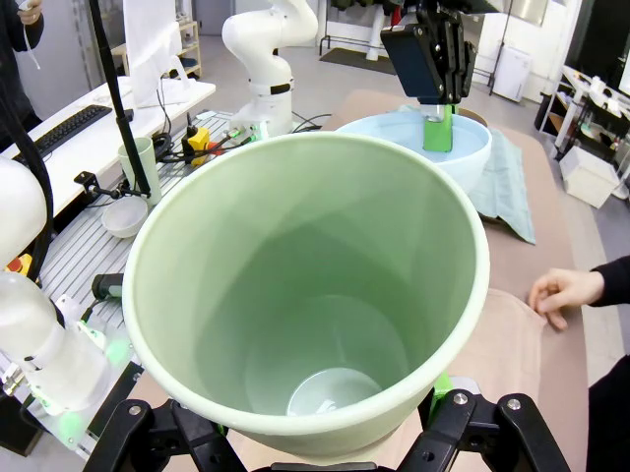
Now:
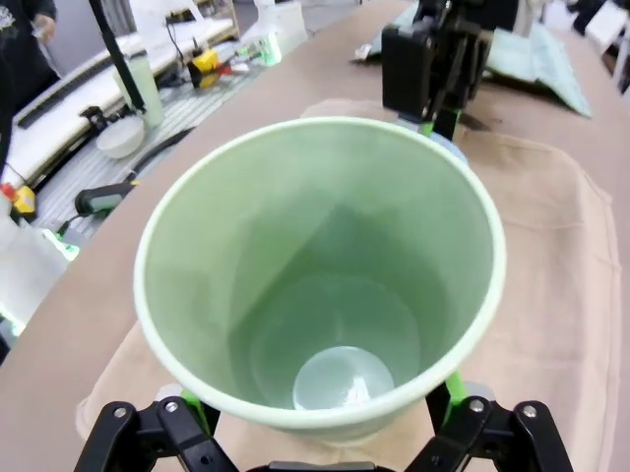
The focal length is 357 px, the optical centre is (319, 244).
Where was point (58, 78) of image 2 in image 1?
[38, 119]
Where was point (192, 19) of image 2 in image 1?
[177, 78]
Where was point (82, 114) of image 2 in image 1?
[77, 179]
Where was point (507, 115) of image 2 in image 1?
hidden
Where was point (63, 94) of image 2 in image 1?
[49, 145]
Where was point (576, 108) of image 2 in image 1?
[525, 238]
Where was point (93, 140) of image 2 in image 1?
[87, 207]
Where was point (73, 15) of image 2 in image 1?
[47, 37]
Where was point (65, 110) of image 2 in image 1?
[54, 167]
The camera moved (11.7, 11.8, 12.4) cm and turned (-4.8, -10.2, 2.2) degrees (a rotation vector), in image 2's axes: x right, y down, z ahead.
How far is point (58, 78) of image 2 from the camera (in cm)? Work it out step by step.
Same point in image 1: (38, 119)
Lens distortion: too large to triangulate
Estimated depth ≈ 106.0 cm
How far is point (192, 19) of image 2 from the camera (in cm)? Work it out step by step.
Same point in image 1: (177, 78)
Lens distortion: too large to triangulate
Estimated depth ≈ 104.7 cm
